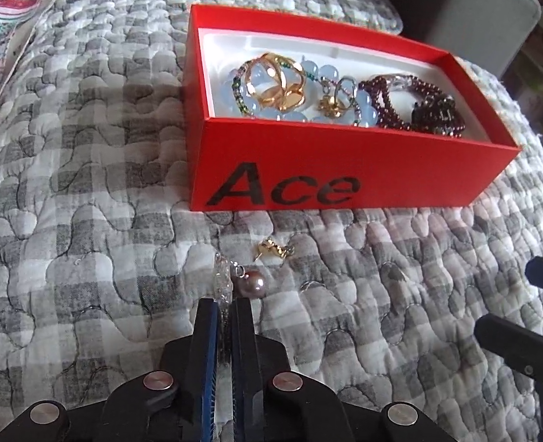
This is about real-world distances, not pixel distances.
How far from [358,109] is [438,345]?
122 millimetres

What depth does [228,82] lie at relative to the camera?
0.515 feet

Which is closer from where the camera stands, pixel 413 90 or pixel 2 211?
pixel 2 211

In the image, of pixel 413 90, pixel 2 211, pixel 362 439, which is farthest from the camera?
pixel 413 90

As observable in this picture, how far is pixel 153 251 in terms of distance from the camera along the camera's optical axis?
0.148 metres

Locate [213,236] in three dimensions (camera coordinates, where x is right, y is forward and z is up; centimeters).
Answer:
(-2.6, 16.0, -0.7)

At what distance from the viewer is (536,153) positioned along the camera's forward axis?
0.307 m

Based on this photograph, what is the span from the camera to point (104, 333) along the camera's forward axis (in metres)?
0.123

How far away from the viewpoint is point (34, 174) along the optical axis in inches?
5.98

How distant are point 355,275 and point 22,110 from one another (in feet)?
0.685

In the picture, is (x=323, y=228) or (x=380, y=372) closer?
(x=380, y=372)

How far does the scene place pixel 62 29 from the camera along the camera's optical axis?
0.225m

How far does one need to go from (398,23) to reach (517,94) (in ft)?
3.846

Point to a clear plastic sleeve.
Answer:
(222, 284)

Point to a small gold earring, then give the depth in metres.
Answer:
(270, 247), 0.166 metres

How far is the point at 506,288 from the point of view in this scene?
0.193 meters

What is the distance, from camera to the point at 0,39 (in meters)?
0.233

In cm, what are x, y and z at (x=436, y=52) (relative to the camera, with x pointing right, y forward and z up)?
(11.9, 21.7, 11.5)

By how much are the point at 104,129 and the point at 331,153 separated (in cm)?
12.0

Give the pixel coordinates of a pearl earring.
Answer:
(252, 280)
